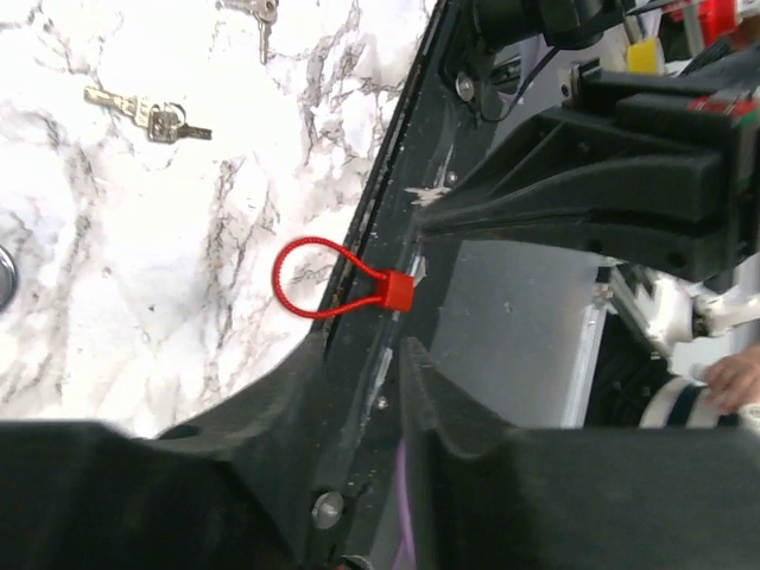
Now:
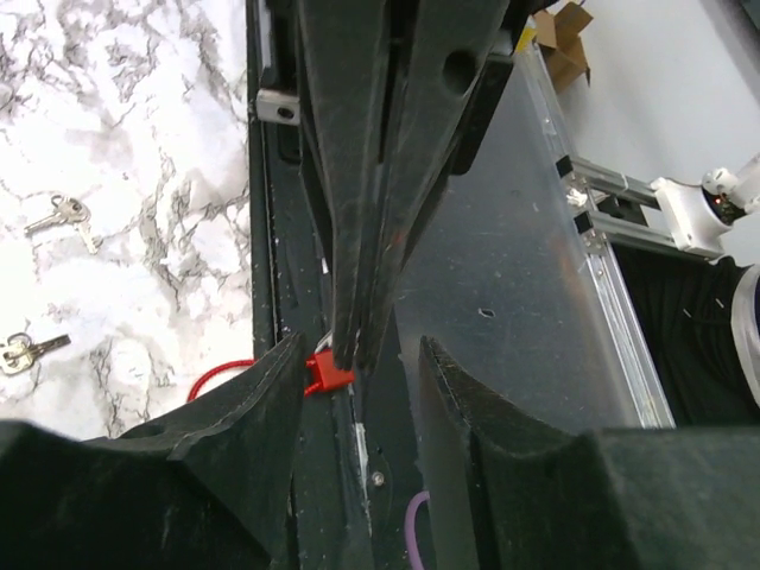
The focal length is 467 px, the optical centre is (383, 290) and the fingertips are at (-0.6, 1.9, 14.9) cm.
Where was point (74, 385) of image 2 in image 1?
[198, 183]
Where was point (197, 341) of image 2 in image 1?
[308, 203]
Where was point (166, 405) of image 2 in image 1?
[261, 249]
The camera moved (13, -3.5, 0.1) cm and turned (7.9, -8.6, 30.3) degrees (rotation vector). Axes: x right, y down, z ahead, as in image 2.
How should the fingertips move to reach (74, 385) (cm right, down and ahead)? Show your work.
Match in image 1: (198, 183)
Lens distortion: small
Corrected for the turn = (198, 183) rotated by (-7.9, 8.6, -30.3) degrees = (263, 333)
Parallax in x = 263 - 74 = 189 px
Pixels from centre = 263 - 383 = -120 px
Depth = (focal length * move right - pixels from centre * move ahead) / parallax = (467 * 13 - (-120) * 0.1) / 189 = (6071 - (-12)) / 189 = 6083 / 189 = 32.2 cm
Right of the camera ~ -21.6 cm
Down from the camera ~ 6.6 cm
Offset = (right, down, depth) - fingertips = (-21.6, 6.6, 32.2) - (-0.6, 1.9, 14.9) = (-21.0, 4.7, 17.3) cm
Between the fingers? no
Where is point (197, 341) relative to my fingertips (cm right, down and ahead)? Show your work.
Match in image 1: (308, 203)
Lens distortion: small
Corrected for the turn = (308, 203) rotated by (-7.9, 8.6, -30.3) degrees = (360, 297)
Parallax in x = 360 - 197 = 163 px
Pixels from centre = 360 - 383 = -23 px
Depth = (focal length * move right - pixels from centre * move ahead) / parallax = (467 * 13 - (-23) * 0.1) / 163 = (6071 - (-2.3)) / 163 = 6073.3 / 163 = 37.3 cm
Right of the camera = (x - centre x) * depth / focal length = (197 - 383) * 37.3 / 467 = -14.9 cm
Down from the camera = (y - centre y) * depth / focal length = (341 - 290) * 37.3 / 467 = 4.1 cm
Offset = (right, down, depth) - fingertips = (-14.9, 4.1, 37.3) - (-0.6, 1.9, 14.9) = (-14.3, 2.2, 22.4) cm
Between the fingers? no
